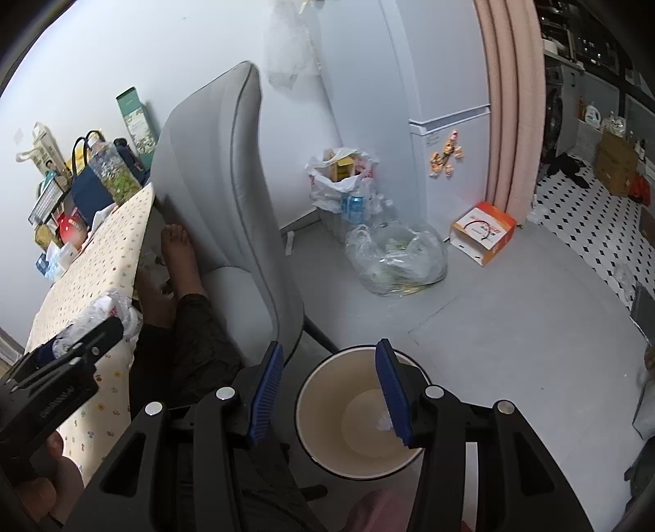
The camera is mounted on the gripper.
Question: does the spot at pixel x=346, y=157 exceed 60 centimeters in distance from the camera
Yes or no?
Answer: Yes

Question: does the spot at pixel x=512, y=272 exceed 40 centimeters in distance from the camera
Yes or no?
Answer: Yes

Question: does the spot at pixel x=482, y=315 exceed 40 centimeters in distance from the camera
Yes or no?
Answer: Yes

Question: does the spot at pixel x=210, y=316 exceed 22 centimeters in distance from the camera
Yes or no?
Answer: Yes

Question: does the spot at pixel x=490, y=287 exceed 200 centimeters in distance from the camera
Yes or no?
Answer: No

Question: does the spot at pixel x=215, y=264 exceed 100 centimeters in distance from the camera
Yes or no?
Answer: No

